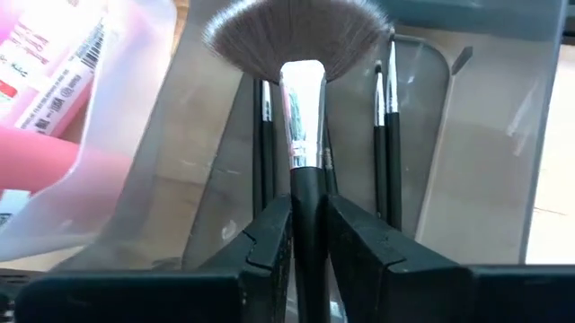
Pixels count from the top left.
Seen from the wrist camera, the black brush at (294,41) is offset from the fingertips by 0.7cm left.
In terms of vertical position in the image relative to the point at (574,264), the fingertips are further up.
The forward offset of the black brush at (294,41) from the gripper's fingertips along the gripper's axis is 3.6cm.
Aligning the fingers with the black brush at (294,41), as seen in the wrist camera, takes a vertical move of 5.9cm up.
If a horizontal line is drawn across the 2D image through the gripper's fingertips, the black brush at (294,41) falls above it.
